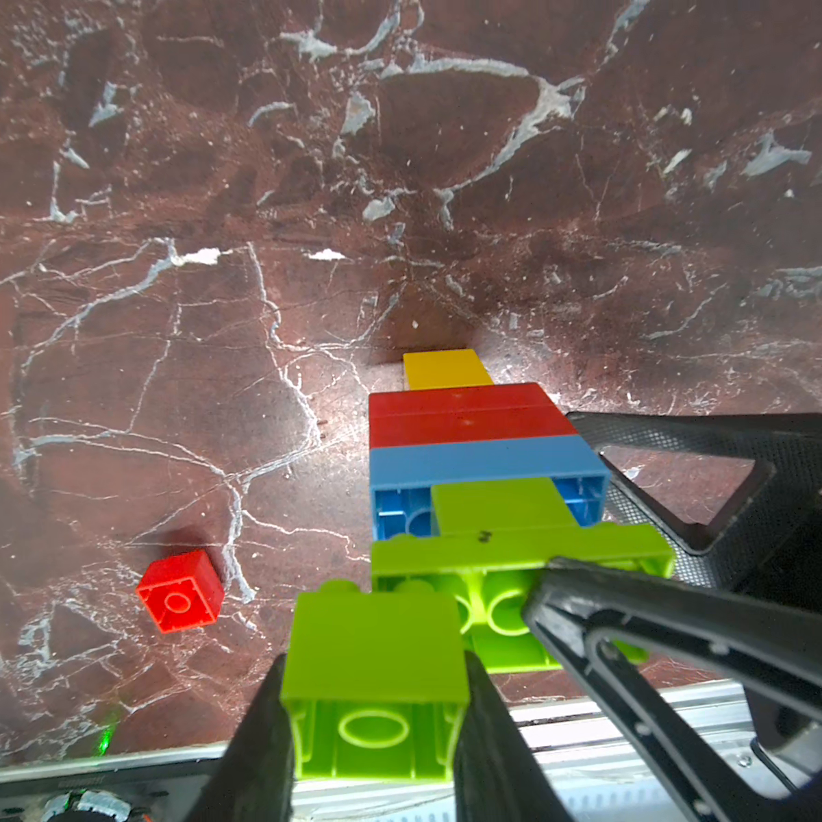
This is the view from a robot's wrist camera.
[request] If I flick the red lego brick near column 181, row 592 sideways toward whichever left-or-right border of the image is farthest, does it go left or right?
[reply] right
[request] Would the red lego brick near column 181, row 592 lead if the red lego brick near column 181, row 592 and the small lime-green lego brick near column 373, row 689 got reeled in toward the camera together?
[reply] no
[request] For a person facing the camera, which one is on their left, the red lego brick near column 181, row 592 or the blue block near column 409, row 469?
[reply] the blue block
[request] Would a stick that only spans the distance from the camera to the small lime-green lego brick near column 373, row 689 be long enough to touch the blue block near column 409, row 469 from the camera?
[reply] no
